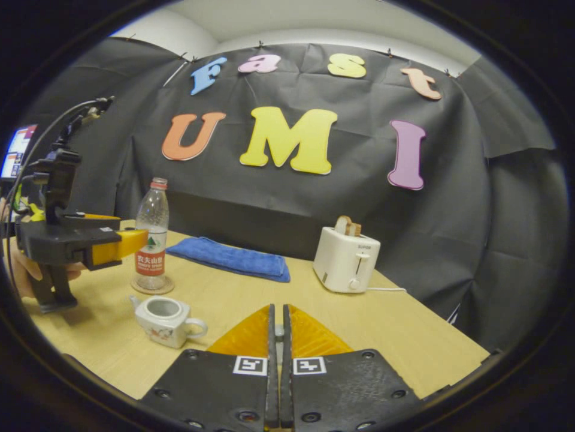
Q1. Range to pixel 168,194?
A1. 29.2 inches

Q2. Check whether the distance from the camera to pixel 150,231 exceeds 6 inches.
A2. yes

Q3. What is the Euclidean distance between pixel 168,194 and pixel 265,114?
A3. 21.8 inches

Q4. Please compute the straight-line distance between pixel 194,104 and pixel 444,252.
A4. 52.5 inches

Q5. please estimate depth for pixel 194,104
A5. 29.5 inches

